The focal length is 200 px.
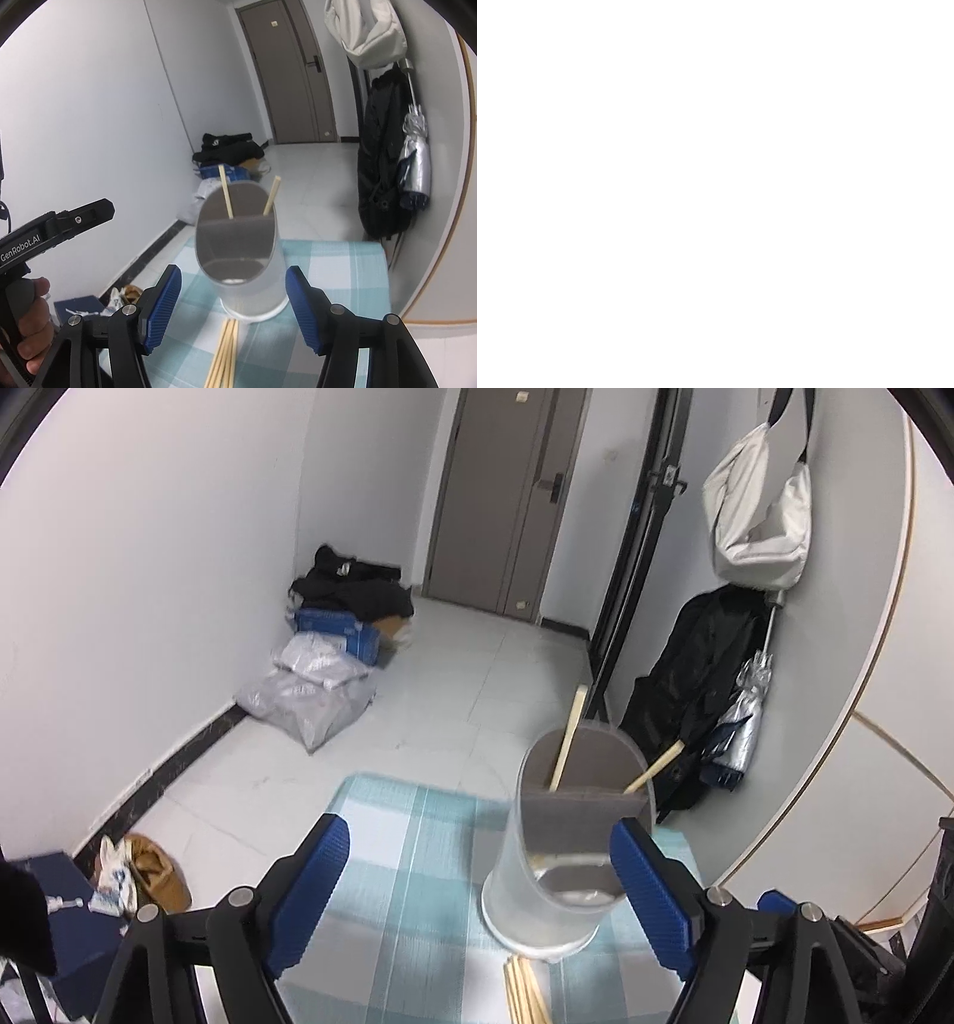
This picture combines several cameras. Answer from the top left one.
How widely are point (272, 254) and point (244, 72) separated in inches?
97.81

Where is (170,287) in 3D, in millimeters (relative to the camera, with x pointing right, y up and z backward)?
(-35, -47, -91)

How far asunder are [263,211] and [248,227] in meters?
0.029

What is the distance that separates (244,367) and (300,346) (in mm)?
81

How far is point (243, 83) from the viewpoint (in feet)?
7.019

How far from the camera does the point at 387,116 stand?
13.29 inches

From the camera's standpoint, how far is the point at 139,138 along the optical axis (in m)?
1.087

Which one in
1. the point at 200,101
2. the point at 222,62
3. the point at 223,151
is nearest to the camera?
the point at 223,151

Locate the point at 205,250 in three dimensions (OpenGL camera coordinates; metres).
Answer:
(-0.045, -0.077, -0.269)

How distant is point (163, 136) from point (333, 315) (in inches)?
53.66

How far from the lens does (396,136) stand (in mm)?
338

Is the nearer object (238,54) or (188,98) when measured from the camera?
(188,98)

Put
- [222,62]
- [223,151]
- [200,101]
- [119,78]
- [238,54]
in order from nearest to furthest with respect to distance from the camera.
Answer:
[119,78]
[223,151]
[200,101]
[222,62]
[238,54]

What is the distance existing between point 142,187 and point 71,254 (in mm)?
579

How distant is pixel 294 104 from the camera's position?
2.286m

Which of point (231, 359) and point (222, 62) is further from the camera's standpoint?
point (222, 62)

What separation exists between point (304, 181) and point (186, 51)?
4.771 feet

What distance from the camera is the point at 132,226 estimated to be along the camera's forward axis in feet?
3.460

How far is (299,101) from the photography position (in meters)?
2.237

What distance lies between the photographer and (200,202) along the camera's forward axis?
54.97 inches

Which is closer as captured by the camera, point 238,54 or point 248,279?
point 248,279

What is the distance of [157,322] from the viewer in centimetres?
6.9

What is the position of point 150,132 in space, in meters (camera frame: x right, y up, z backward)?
(-0.547, 0.402, -1.153)
